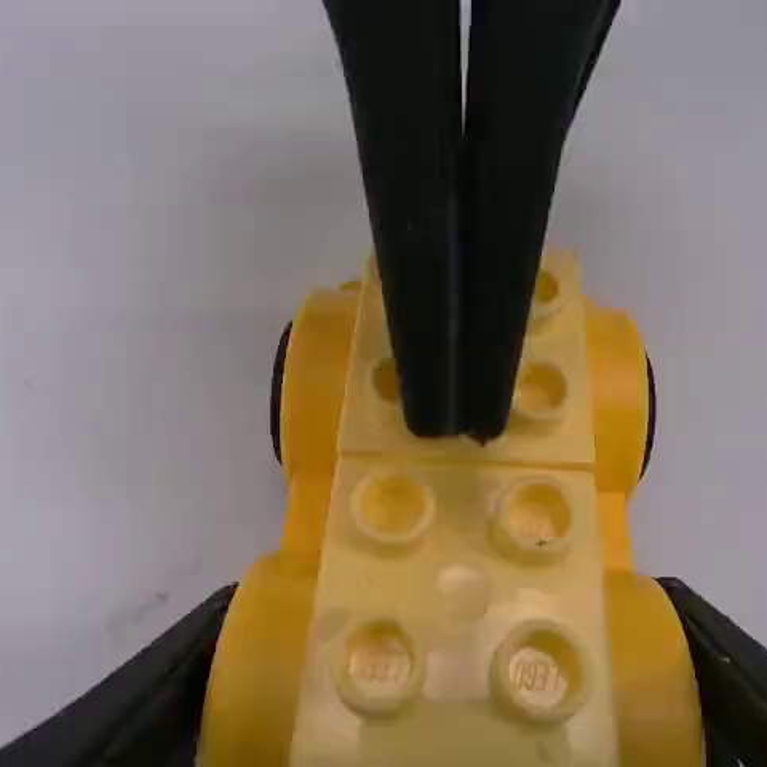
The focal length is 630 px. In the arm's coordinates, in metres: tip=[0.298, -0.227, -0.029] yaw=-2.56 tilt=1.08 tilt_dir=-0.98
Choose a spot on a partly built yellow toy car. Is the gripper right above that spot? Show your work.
Partly built yellow toy car: pixel (457, 560)
Spot straight below the gripper: (449, 616)
Error right in the picture: about 0.001 m
Error up in the picture: about -0.003 m
Picture right, in the arm's axes = (cos(yaw), sin(yaw)) = (cos(-2.56), sin(-2.56)) = (-0.836, -0.549)
Picture up, in the arm's axes = (-sin(yaw), cos(yaw)) = (0.549, -0.836)
Move = error right * picture right + error up * picture up = 0.001 * (-0.836, -0.549) + (-0.003) * (0.549, -0.836) = (-0.002, 0.002) m
Target = tip + move = (0.298, -0.227) + (-0.002, 0.002) = (0.296, -0.225) m
Distance to move = sqrt((-0.002)^2 + 0.002^2) = 0.003 m
Lined up (within 0.02 m)? 0.003 < 0.02, so yes
